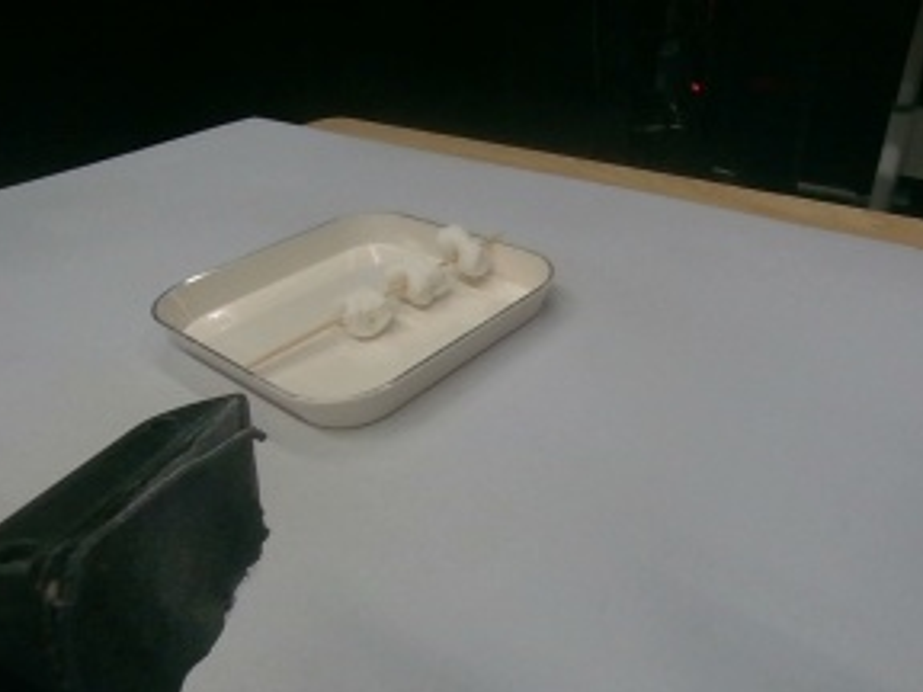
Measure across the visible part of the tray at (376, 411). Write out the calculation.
Actual size ~ 15.6 cm
Edge pixels: (222, 374), (525, 250)
Apparent size = sqrt((525 - 222)**2 + (374 - 250)**2) = 327 px
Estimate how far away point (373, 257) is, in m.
0.394
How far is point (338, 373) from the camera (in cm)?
29.9
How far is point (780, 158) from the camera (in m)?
1.710
